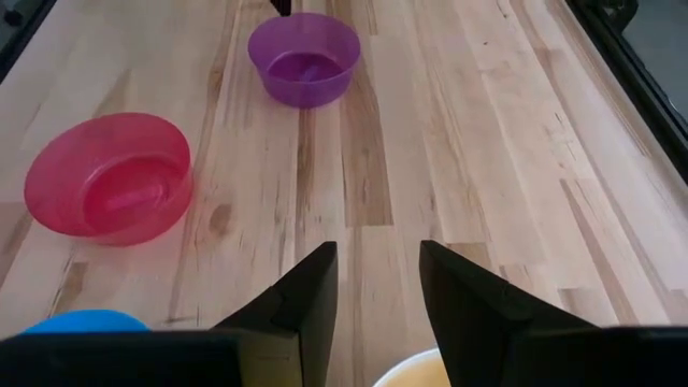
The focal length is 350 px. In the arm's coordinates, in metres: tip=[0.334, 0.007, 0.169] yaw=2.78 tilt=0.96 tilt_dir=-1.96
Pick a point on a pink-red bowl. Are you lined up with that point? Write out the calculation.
Pink-red bowl: pixel (109, 186)
Spot straight below the gripper: (355, 357)
Error right in the image ≈ -0.223 m
Error up in the image ≈ 0.134 m
Image right, in the arm's axes = (cos(yaw), sin(yaw)) = (cos(2.78), sin(2.78)) = (-0.935, 0.354)
Image up, in the arm's axes = (-sin(yaw), cos(yaw)) = (-0.354, -0.935)
Move = error right · image right + error up · image up = -0.223 · (-0.935, 0.354) + 0.134 · (-0.354, -0.935) = (0.161, -0.204) m
New position = tip + move = (0.334, 0.007) + (0.161, -0.204) = (0.495, -0.197) m
Distance to move = √(0.161² + (-0.204)²) = 0.260 m
Lined up (within 0.02 m)? 0.260 ≥ 0.02, so no
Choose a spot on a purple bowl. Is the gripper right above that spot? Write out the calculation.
Purple bowl: pixel (304, 46)
Spot straight below the gripper: (355, 357)
Error right in the image ≈ -0.064 m
Error up in the image ≈ 0.339 m
Image right, in the arm's axes = (cos(yaw), sin(yaw)) = (cos(2.78), sin(2.78)) = (-0.935, 0.354)
Image up, in the arm's axes = (-sin(yaw), cos(yaw)) = (-0.354, -0.935)
Move = error right · image right + error up · image up = -0.064 · (-0.935, 0.354) + 0.339 · (-0.354, -0.935) = (-0.060, -0.340) m
New position = tip + move = (0.334, 0.007) + (-0.060, -0.340) = (0.274, -0.333) m
Distance to move = √((-0.060)² + (-0.340)²) = 0.345 m
Lined up (within 0.02 m)? 0.345 ≥ 0.02, so no
